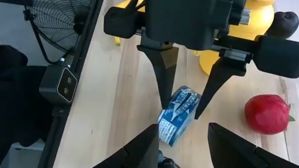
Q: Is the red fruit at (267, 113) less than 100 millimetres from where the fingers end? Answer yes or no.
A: No.
